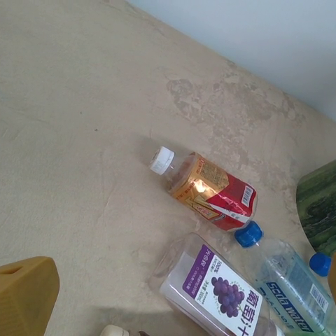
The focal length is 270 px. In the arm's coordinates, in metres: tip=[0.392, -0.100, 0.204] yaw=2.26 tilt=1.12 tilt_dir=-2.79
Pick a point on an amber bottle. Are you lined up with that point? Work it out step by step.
Amber bottle: at (212, 192)
Where the gripper would land, going straight down: (60, 305)
Gap right in the image ≈ 0.118 m
Gap up in the image ≈ 0.115 m
Image right, in the arm's axes = (cos(yaw), sin(yaw)) = (cos(2.26), sin(2.26)) = (-0.636, 0.772)
Image up, in the arm's axes = (-sin(yaw), cos(yaw)) = (-0.772, -0.636)
Move = gap right × image right + gap up × image up = 0.118 × (-0.636, 0.772) + 0.115 × (-0.772, -0.636) = (-0.164, 0.018) m
New position = tip + move = (0.392, -0.100) + (-0.164, 0.018) = (0.228, -0.082) m
Length of the move = √((-0.164)² + 0.018²) = 0.165 m
Lined up (within 0.02 m)? 0.165 ≥ 0.02, so no
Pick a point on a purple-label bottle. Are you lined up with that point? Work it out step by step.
Purple-label bottle: at (213, 288)
Where the gripper would land, going straight down: (60, 305)
Gap right in the image ≈ 0.129 m
Gap up in the image ≈ 0.020 m
Image right, in the arm's axes = (cos(yaw), sin(yaw)) = (cos(2.26), sin(2.26)) = (-0.636, 0.772)
Image up, in the arm's axes = (-sin(yaw), cos(yaw)) = (-0.772, -0.636)
Move = gap right × image right + gap up × image up = 0.129 × (-0.636, 0.772) + 0.020 × (-0.772, -0.636) = (-0.097, 0.087) m
New position = tip + move = (0.392, -0.100) + (-0.097, 0.087) = (0.295, -0.013) m
Length of the move = √((-0.097)² + 0.087²) = 0.130 m
Lined up (within 0.02 m)? 0.130 ≥ 0.02, so no
